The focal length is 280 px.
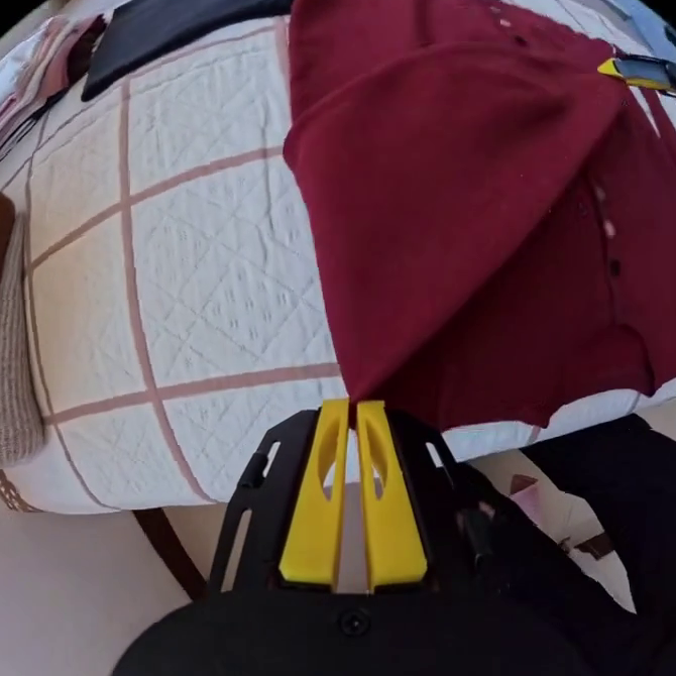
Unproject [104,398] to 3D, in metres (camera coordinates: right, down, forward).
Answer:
(-0.312, 0.061, 0.296)

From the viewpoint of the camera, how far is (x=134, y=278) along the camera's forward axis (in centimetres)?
28.9

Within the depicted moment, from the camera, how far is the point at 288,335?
28.5 cm

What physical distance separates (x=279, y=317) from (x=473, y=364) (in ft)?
0.666

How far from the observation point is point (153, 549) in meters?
0.984

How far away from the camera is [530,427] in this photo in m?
0.305

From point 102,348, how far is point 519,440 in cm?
55.8

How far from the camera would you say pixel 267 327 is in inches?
11.22

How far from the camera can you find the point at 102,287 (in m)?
0.291

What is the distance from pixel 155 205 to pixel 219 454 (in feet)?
1.025

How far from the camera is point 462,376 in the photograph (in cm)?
27.2

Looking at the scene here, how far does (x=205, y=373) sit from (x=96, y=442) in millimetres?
233

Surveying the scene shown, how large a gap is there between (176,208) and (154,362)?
18.0 cm

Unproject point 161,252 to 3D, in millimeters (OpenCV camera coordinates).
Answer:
(-198, -106, 287)

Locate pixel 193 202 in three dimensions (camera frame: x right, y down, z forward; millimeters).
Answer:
(-160, -160, 285)

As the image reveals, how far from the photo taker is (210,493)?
0.323m

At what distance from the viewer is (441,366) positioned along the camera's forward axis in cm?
26.9

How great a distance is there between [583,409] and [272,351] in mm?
421
